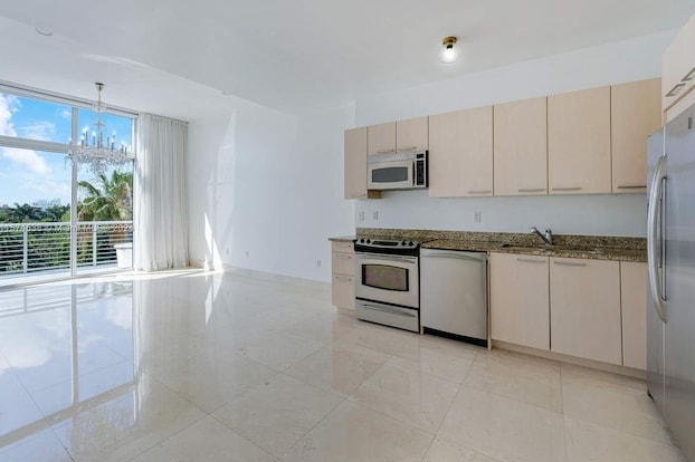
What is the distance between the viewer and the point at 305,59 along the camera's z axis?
130 inches

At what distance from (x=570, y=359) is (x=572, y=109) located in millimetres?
2117

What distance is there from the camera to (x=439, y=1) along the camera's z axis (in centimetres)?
240

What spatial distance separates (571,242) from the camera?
3.06 m

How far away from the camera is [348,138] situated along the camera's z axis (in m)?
4.14

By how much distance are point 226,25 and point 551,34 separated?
2.82 meters

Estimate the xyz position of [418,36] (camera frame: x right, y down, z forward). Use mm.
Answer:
(634, -1745, 2852)

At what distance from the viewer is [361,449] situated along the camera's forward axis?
1699mm

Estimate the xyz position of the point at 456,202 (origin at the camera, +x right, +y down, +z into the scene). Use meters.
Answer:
(1.26, -0.33, 3.71)

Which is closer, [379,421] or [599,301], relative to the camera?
[379,421]

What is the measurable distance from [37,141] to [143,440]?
6103mm

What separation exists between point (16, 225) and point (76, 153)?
1.54 meters

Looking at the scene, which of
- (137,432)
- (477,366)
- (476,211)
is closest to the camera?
(137,432)

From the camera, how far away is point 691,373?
1.52m

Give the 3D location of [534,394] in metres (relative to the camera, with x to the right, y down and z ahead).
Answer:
(1.28, 1.12, 2.20)

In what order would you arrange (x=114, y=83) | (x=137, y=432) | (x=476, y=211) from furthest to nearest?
1. (x=114, y=83)
2. (x=476, y=211)
3. (x=137, y=432)

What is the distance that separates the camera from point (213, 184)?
268 inches

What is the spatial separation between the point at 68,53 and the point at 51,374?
3697mm

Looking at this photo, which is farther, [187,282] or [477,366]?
[187,282]

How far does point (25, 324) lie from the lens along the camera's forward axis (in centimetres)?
355

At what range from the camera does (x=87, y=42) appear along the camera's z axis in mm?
3011

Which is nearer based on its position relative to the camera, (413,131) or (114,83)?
(413,131)

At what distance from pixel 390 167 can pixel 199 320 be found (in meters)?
2.84
